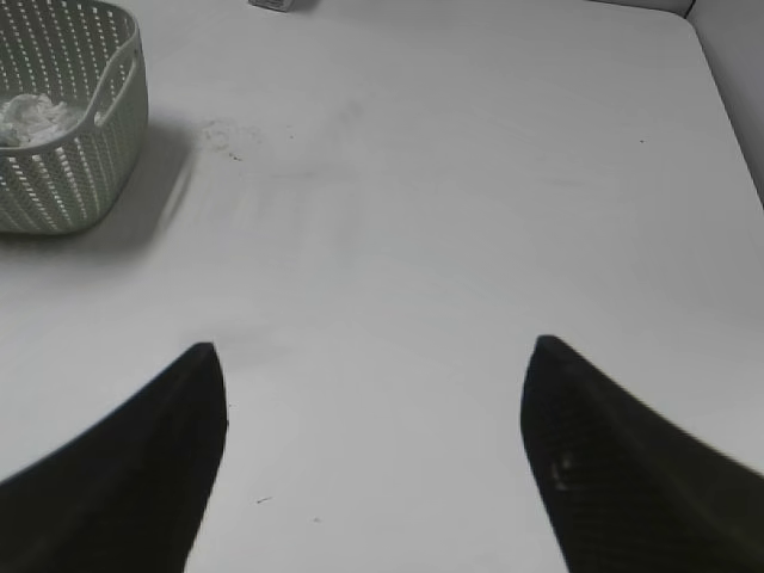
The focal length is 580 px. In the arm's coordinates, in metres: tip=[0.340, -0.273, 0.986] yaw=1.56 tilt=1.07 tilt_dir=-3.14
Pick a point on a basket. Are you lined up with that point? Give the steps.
Basket: at (67, 50)
Spot straight below the gripper: (382, 570)
Gap right in the picture ~ -0.219 m
Gap up in the picture ~ 0.325 m
Picture right, in the arm's axes = (cos(yaw), sin(yaw)) = (cos(1.56), sin(1.56)) = (0.011, 1.000)
Picture up, in the arm's axes = (-sin(yaw), cos(yaw)) = (-1.000, 0.011)
Move = gap right * picture right + gap up * picture up = -0.219 * (0.011, 1.000) + 0.325 * (-1.000, 0.011) = (-0.327, -0.215) m
New position = tip + move = (0.340, -0.273) + (-0.327, -0.215) = (0.013, -0.488) m
Length of the move = sqrt((-0.327)**2 + (-0.215)**2) = 0.391 m
Lined up (within 0.02 m)? 0.391 >= 0.02, so no
